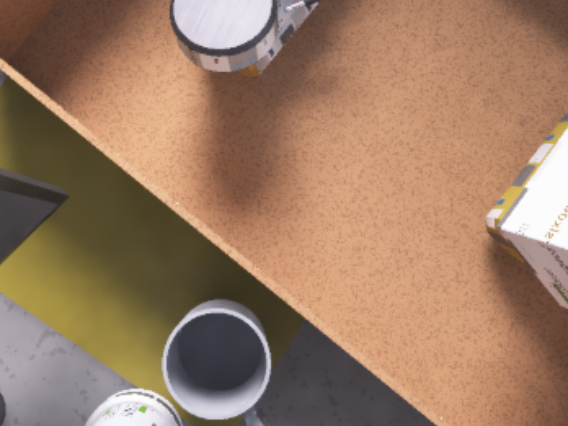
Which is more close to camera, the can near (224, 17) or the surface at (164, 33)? can near (224, 17)
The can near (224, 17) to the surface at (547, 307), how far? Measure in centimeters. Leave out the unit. 38.3
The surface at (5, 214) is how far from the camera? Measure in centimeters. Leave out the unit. 48.3
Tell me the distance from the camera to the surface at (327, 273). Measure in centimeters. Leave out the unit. 69.7
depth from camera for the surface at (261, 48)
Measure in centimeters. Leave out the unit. 59.4
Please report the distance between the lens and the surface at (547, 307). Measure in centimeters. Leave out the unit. 70.6
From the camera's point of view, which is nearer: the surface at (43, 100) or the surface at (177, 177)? surface at (43, 100)
